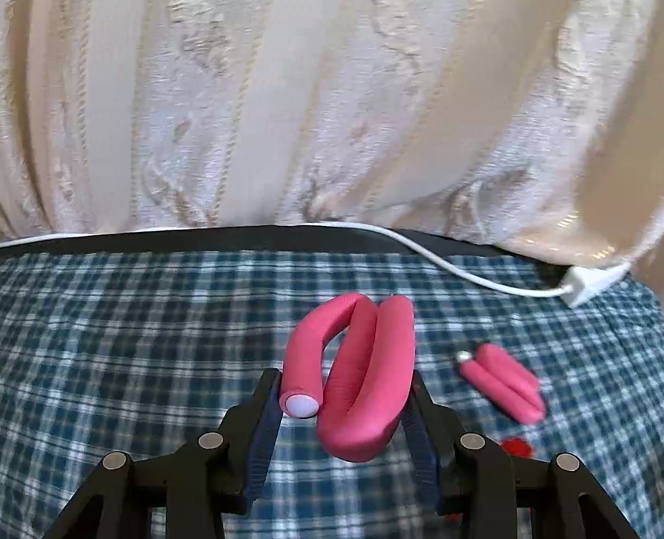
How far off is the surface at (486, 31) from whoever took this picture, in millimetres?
213 mm
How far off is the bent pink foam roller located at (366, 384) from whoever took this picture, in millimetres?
99 mm
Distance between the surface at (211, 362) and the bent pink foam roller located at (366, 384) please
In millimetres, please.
173 mm
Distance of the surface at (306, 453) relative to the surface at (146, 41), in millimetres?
334 mm
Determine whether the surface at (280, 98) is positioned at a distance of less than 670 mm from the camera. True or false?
true
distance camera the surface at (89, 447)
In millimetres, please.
162 mm
